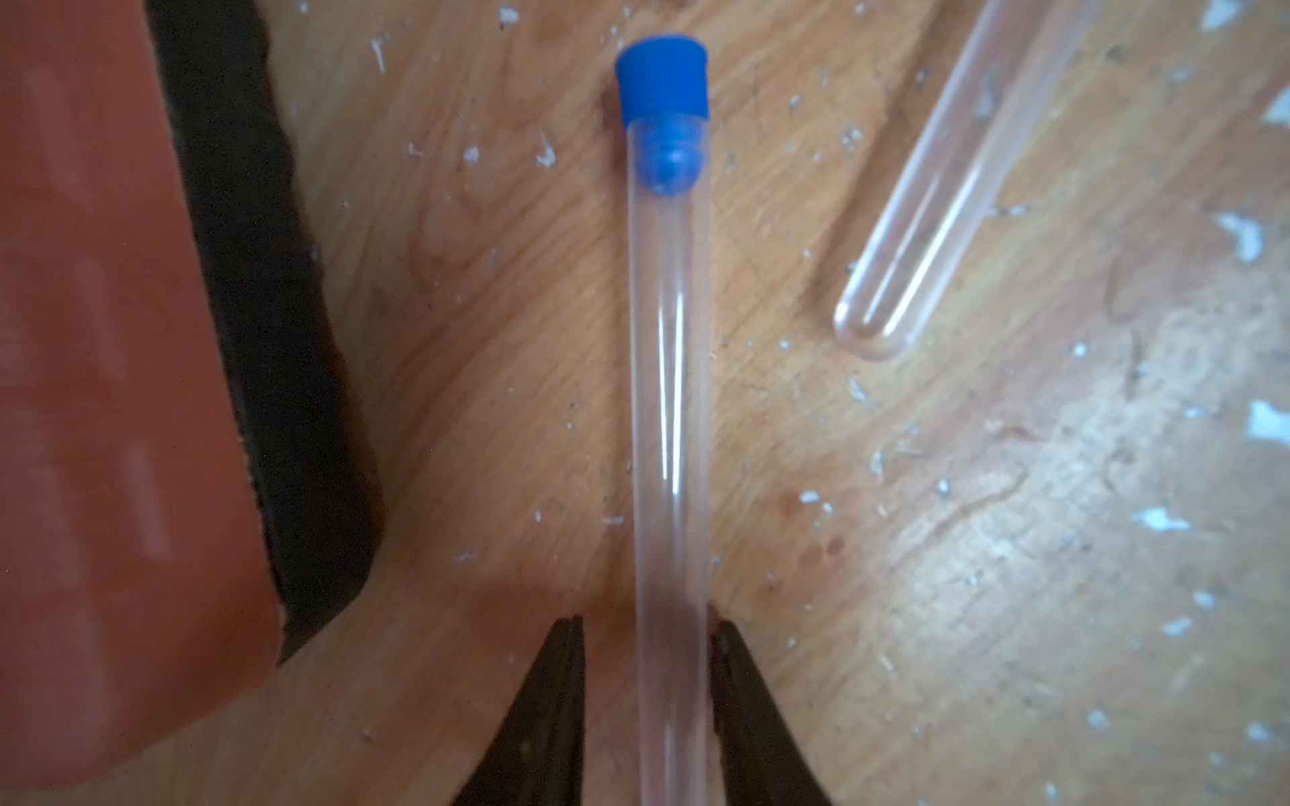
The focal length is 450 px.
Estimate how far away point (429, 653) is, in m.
0.115
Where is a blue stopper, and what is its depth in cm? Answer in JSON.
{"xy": [660, 68], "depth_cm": 7.6}
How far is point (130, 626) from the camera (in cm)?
6.3
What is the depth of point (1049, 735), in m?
0.085
